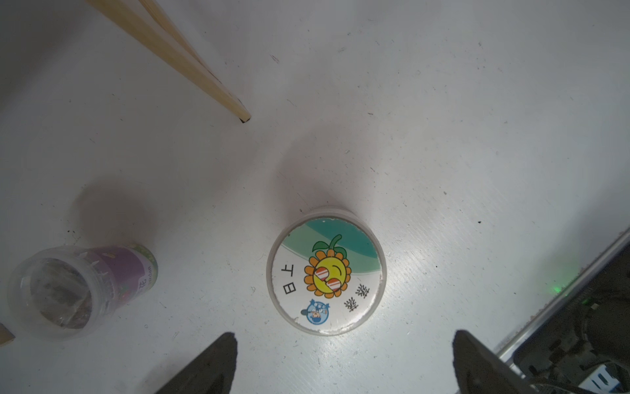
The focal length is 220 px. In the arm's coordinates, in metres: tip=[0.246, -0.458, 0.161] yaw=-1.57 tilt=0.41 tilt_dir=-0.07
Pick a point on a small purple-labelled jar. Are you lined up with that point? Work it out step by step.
Small purple-labelled jar: at (82, 289)
Where the gripper would land: (330, 281)
Error right in the image: about -0.193 m
Error up in the image: about -0.009 m
Image right, in the arm's axes = (cos(yaw), sin(yaw)) = (cos(-1.57), sin(-1.57)) = (0.001, -1.000)
Image up, in the arm's axes = (-sin(yaw), cos(yaw)) = (1.000, 0.001)
Move = error right * image right + error up * image up = -0.193 * (0.001, -1.000) + (-0.009) * (1.000, 0.001) = (-0.009, 0.193) m
Goal = tip + move = (0.246, -0.458) + (-0.009, 0.193) = (0.237, -0.265) m
Length of the move = sqrt((-0.009)^2 + 0.193^2) = 0.193 m
Lined up (within 0.02 m)? 0.193 >= 0.02, so no
